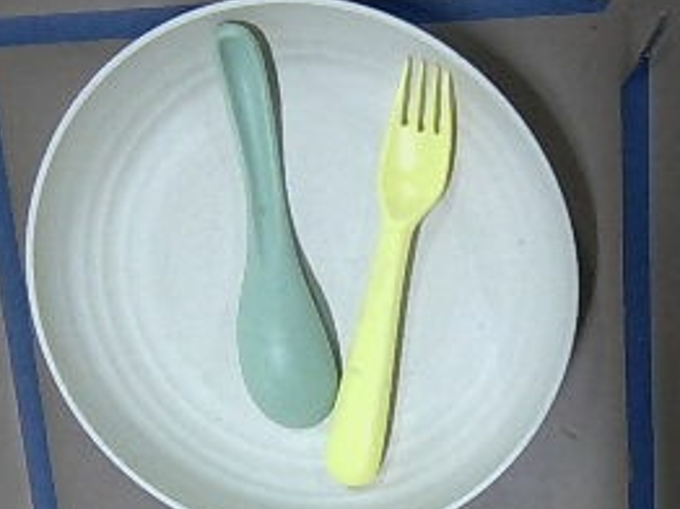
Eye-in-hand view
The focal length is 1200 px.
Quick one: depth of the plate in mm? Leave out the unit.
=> 460
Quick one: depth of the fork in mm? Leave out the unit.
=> 449
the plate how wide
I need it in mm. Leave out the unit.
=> 201
